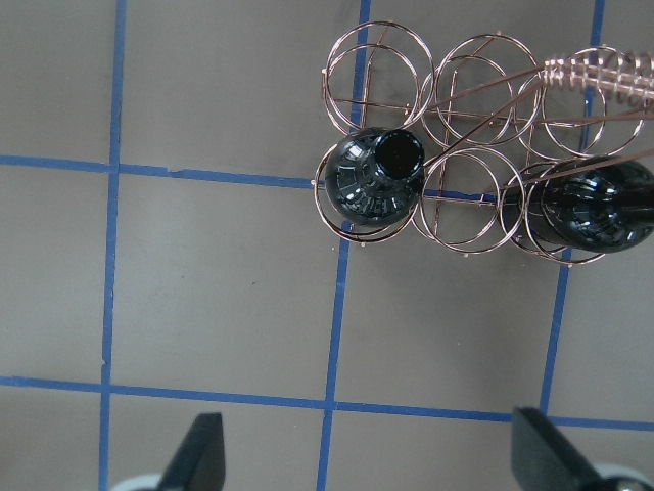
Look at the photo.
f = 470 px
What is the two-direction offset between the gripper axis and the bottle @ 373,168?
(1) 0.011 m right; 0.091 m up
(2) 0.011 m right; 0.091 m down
1
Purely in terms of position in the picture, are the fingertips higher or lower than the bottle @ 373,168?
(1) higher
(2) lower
2
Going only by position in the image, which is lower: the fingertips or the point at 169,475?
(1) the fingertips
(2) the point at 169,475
2
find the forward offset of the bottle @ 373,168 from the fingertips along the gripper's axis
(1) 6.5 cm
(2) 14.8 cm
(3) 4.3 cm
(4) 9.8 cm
4
